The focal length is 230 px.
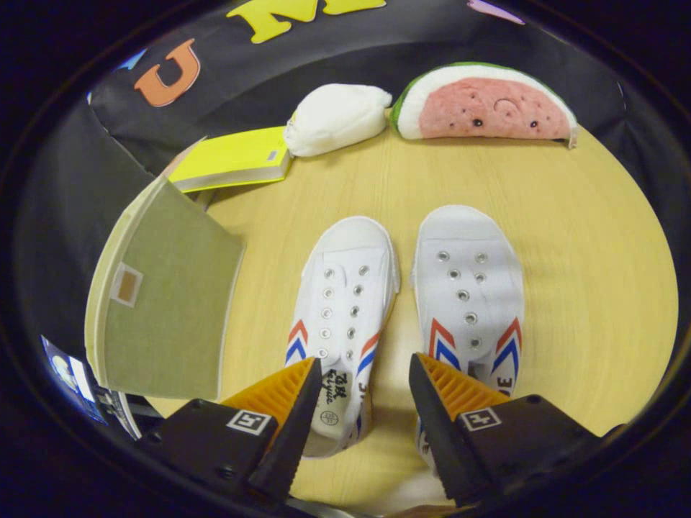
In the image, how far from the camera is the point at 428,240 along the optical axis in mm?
181

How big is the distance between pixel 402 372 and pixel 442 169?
0.270 meters

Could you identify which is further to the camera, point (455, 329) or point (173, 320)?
point (173, 320)

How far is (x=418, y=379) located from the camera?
0.114 meters

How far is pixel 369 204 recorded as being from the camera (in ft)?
0.891

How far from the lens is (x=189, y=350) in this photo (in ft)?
0.661

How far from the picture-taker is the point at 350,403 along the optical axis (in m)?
0.133

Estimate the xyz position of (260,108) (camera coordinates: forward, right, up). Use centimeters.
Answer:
(46.0, -24.1, 46.2)

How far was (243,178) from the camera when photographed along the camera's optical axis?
0.360 meters

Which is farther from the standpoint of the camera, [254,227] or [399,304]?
[254,227]

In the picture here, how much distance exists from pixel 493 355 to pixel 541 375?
0.236ft

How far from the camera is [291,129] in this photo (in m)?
0.312

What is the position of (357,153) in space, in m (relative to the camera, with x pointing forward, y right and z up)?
(0.337, 0.016, 0.195)

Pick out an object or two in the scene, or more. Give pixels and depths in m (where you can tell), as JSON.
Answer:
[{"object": "storage box", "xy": [164, 302]}, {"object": "white plush", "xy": [336, 119], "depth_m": 0.282}, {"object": "round wooden table", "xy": [581, 273]}, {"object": "yellow book", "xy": [232, 159], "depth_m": 0.366}, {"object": "watermelon-slice plush", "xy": [484, 101]}]

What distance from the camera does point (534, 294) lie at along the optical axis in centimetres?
14.8

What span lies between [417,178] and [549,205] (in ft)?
0.559

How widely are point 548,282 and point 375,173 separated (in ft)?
0.855

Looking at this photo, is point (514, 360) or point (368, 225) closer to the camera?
point (514, 360)
